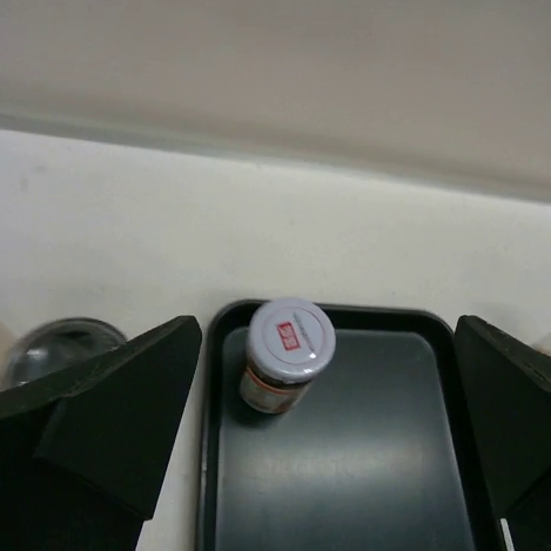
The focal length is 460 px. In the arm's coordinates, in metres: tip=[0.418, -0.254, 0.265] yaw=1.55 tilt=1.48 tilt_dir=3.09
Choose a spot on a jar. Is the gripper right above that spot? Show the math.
Jar: pixel (288, 353)
Spot straight below the gripper: (227, 475)
Gap right in the picture ≈ 0.022 m
Gap up in the picture ≈ 0.063 m
Picture right, in the arm's axes = (cos(yaw), sin(yaw)) = (cos(1.55), sin(1.55)) = (0.021, 1.000)
Picture up, in the arm's axes = (-sin(yaw), cos(yaw)) = (-1.000, 0.021)
Move = gap right * picture right + gap up * picture up = 0.022 * (0.021, 1.000) + 0.063 * (-1.000, 0.021) = (-0.063, 0.023) m
Target = tip + move = (0.418, -0.254) + (-0.063, 0.023) = (0.355, -0.231) m
Distance to move = sqrt((-0.063)^2 + 0.023^2) = 0.067 m
Lined up (within 0.02 m)? 0.067 >= 0.02, so no
